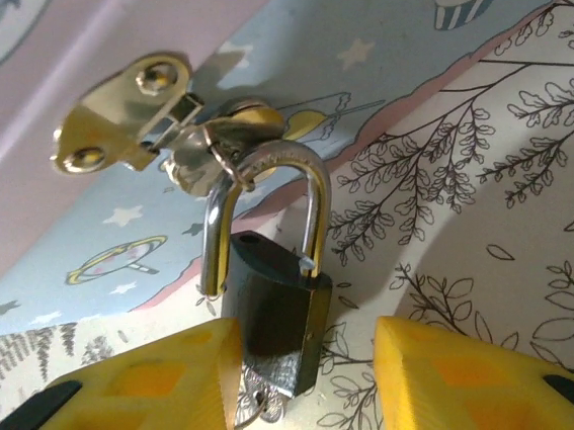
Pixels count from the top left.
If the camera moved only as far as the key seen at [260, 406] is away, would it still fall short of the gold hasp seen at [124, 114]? no
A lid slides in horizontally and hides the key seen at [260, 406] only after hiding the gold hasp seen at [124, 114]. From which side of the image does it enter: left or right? left
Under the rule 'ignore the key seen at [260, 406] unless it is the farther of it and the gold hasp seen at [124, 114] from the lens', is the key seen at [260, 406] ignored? no
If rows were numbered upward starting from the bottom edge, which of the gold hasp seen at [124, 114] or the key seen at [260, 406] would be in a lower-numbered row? the key
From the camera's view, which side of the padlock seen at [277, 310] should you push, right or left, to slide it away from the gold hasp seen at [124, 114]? left
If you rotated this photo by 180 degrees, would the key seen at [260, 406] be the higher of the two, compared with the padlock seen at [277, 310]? yes
